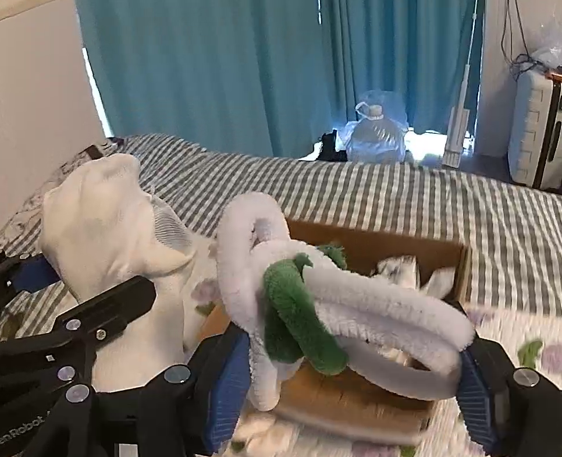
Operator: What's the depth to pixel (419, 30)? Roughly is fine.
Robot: Maybe 1.65 m.
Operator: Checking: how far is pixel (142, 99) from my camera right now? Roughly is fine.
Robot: Somewhere near 1.03 m.
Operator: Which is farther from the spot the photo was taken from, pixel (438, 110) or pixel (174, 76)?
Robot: Pixel (438, 110), I'd say.
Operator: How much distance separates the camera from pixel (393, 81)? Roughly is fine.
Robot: Depth: 1.94 m.
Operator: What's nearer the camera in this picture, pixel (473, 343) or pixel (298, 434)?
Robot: Pixel (473, 343) sits closer.
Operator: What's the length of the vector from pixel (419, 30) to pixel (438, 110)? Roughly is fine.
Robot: Roughly 0.50 m in a straight line.
